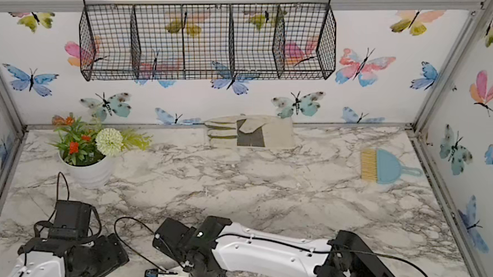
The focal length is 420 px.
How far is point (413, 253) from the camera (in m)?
0.980
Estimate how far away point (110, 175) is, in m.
1.112
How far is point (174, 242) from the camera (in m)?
0.731
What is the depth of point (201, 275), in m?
0.771
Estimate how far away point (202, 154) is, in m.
1.175
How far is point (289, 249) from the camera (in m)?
0.576
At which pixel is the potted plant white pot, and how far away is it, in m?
(98, 172), 1.047 m
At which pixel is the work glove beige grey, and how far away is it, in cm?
(268, 131), 122.5 cm
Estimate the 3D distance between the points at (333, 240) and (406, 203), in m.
0.625
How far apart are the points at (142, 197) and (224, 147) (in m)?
0.275
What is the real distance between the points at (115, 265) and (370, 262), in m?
0.462
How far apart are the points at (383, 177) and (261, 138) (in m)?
0.340
